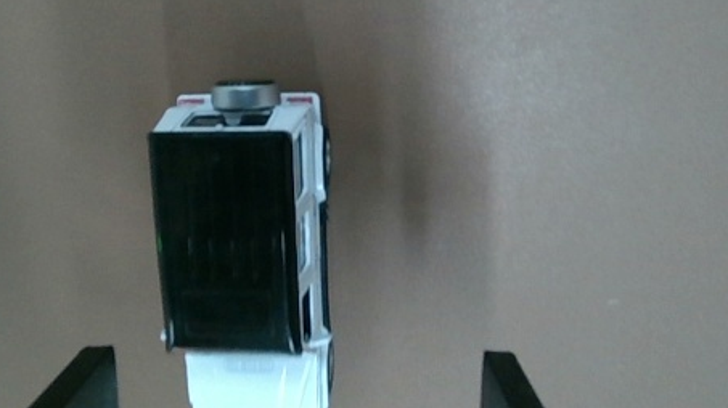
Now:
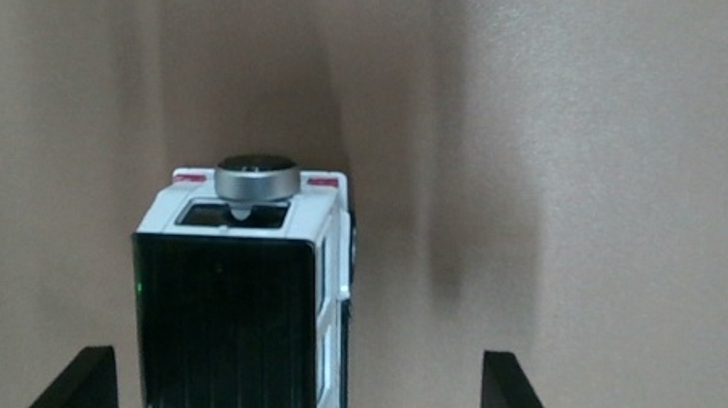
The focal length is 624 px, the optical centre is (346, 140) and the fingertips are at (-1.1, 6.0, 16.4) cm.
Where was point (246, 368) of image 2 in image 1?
[241, 238]
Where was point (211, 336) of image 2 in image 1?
[212, 213]
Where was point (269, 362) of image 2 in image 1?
[258, 232]
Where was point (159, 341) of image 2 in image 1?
[170, 218]
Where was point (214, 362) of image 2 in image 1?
[215, 233]
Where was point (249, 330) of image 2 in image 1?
[242, 205]
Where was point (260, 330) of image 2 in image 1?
[250, 205]
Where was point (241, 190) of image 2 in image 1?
[233, 101]
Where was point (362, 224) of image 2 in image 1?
[335, 149]
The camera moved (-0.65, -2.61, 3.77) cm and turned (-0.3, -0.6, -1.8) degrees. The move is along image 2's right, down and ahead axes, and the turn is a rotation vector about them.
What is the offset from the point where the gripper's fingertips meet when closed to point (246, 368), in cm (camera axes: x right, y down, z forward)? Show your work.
In image 1: (241, 238)
Lens distortion: small
Corrected for the turn = (241, 238) rotated by (0.3, 0.6, 1.8) degrees = (245, 231)
Disparity in y = 231 − 368 = -137 px
Pixels from centre = 231 − 140 = 91 px
Depth = (focal length × move down − pixels from centre × move ahead) / disparity = (624 × (-2.61) − 91 × 3.77) / (-137) = (-1628.64 − 343.07) / (-137) = -1971.71 / (-137) = 14.4 cm
Right of the camera = (x − centre x) × depth / focal length = (246 − 346) × 14.4 / 624 = -2.3 cm
Down from the camera = (y − centre y) × depth / focal length = (368 − 140) × 14.4 / 624 = 5.3 cm
From the fingertips = (right, down, depth) − fingertips = (-2.3, 5.3, 14.4) − (-1.1, 6.0, 16.4) = (-1.2, -0.7, -2.0) cm
If I closed now, would that point be between the fingertips? yes
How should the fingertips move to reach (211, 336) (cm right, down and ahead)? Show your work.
In image 1: (212, 213)
Lens distortion: small
Corrected for the turn = (212, 213) rotated by (0.3, 0.6, 1.8) degrees = (217, 205)
Disparity in y = 205 − 336 = -131 px
Pixels from centre = 205 − 140 = 65 px
Depth = (focal length × move down − pixels from centre × move ahead) / disparity = (624 × (-2.61) − 65 × 3.77) / (-131) = (-1628.64 − 245.05) / (-131) = -1873.69 / (-131) = 14.3 cm
Right of the camera = (x − centre x) × depth / focal length = (211 − 346) × 14.3 / 624 = -3.1 cm
Down from the camera = (y − centre y) × depth / focal length = (336 − 140) × 14.3 / 624 = 4.5 cm
From the fingertips = (right, down, depth) − fingertips = (-3.1, 4.5, 14.3) − (-1.1, 6.0, 16.4) = (-2.0, -1.5, -2.1) cm
If I closed now, would that point be between the fingertips? maybe
